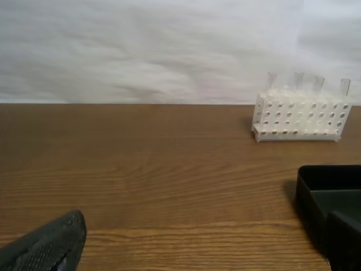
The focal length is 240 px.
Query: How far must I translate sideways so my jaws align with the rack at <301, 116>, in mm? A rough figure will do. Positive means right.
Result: +177
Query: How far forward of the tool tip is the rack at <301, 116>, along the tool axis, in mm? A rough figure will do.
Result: 366
